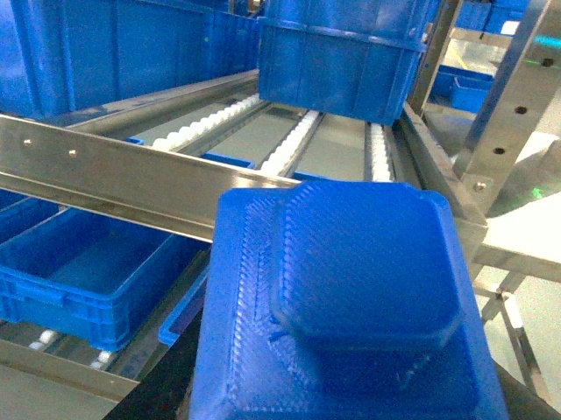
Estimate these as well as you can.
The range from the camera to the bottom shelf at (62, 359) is 728 mm.
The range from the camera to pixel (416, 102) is 1002 mm.
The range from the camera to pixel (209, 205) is 386 mm.
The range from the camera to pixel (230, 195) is 70 mm.
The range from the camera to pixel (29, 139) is 393 mm.
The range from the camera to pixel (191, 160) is 362 mm.
